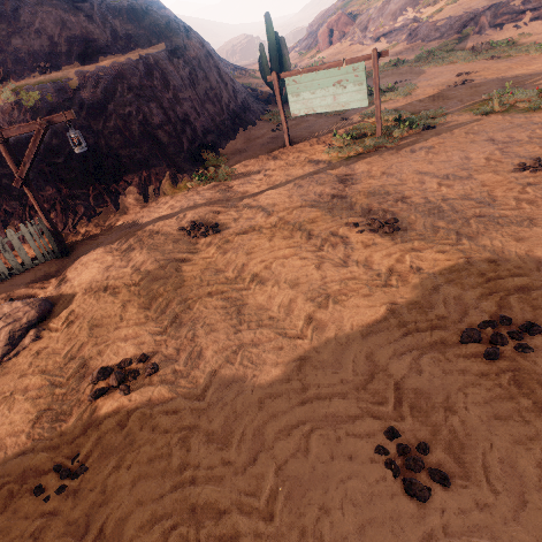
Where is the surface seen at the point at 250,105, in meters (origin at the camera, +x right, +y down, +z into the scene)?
(-1.01, -7.68, 16.64)

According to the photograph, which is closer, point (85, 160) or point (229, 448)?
point (229, 448)

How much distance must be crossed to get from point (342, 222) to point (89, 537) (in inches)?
221

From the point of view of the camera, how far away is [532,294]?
448cm

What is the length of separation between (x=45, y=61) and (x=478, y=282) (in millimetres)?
14411

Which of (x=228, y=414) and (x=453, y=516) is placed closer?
(x=453, y=516)

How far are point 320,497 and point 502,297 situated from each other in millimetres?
3090

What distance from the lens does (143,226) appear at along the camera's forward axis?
27.1ft

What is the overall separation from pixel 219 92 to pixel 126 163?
7.01 meters

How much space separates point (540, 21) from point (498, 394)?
22262 mm

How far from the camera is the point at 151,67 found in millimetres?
12300

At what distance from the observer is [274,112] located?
1637cm

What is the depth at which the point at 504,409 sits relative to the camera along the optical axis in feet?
11.2

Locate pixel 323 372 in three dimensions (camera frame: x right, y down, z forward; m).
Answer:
(0.54, 1.07, 4.06)

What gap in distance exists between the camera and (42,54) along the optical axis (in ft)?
38.4

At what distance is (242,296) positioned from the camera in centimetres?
550

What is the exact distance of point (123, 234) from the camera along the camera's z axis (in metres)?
8.07

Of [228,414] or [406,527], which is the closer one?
[406,527]

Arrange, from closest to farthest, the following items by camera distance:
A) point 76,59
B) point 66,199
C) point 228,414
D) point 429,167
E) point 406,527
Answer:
point 406,527
point 228,414
point 429,167
point 66,199
point 76,59

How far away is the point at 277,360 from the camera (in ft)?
14.1

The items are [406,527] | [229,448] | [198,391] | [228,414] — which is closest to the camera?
[406,527]

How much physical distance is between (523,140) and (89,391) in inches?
374

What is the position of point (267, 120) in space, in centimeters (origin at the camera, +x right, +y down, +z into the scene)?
(-21, -660, 1581)
